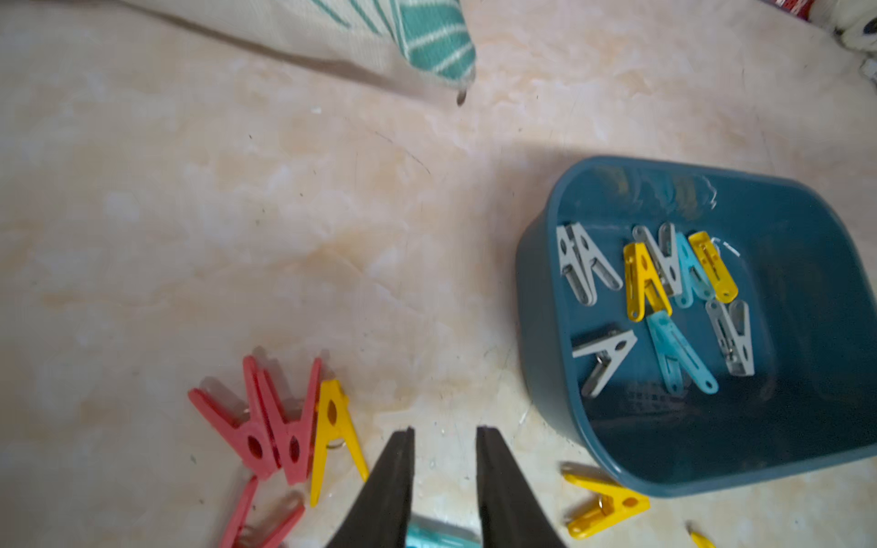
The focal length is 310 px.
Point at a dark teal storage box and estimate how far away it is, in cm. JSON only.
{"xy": [787, 421], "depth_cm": 21.2}
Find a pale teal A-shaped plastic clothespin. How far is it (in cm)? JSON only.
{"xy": [674, 350], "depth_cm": 21.6}
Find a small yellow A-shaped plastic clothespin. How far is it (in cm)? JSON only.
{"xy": [622, 503], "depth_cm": 18.8}
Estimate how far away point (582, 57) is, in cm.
29.3
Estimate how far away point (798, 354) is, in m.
0.24
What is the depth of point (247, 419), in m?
0.16
